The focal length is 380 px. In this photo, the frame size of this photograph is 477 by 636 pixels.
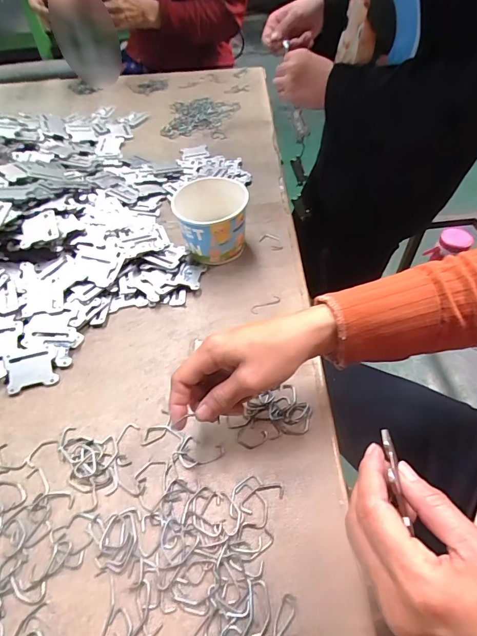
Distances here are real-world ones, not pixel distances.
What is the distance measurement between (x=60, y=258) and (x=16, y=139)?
0.995ft

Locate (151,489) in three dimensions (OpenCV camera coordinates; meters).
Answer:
(-0.074, 0.146, 0.322)

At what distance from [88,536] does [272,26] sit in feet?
2.237

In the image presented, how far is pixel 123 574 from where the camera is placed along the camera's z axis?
28.5 cm

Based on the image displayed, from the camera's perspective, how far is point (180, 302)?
45.1cm

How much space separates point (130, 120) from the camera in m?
0.740

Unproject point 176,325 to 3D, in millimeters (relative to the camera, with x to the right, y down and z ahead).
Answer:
(-71, 9, 433)

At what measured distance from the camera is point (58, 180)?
0.519 m

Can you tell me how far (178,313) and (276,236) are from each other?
179 mm

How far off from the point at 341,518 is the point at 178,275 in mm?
312

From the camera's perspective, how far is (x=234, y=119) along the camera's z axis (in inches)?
29.32

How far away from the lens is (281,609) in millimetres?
267

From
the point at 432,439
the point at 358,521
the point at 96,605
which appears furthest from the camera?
the point at 432,439

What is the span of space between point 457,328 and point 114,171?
56.4 centimetres

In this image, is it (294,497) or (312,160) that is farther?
(312,160)

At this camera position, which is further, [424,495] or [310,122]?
[310,122]

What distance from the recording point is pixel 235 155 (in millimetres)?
654

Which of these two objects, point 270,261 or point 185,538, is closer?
point 185,538

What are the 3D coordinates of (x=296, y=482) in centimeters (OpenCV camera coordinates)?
(4.9, 14.0, 32.1)

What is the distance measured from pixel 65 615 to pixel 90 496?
79 millimetres

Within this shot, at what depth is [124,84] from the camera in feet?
2.803

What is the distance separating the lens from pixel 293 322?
11.27 inches

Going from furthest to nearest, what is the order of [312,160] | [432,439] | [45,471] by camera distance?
1. [312,160]
2. [432,439]
3. [45,471]
